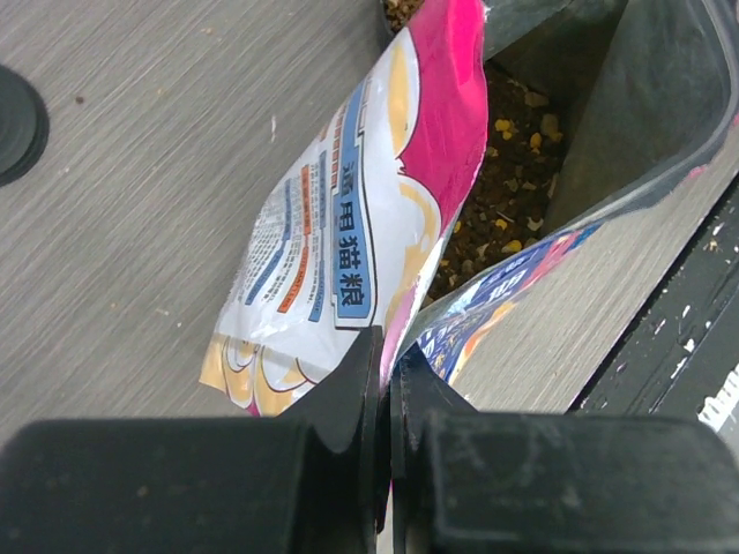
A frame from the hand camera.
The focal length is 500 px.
- I want to know how far pixel (217, 112) is from pixel (238, 80).
a. 3.6 cm
b. 13.7 cm
c. 1.9 cm
d. 7.0 cm
- a
- Please determine how far apart pixel (45, 66) and pixel (574, 286) are.
a. 51.5 cm
b. 107.7 cm
- a
- Pixel (495, 368) closer than 20 cm to the lens?
a. Yes
b. No
- b
- In this image, is pixel (217, 112) over 24 cm away from the camera?
a. Yes
b. No
- a
- Let me know the depth of pixel (710, 210).
a. 50.2 cm
b. 101.5 cm
- a
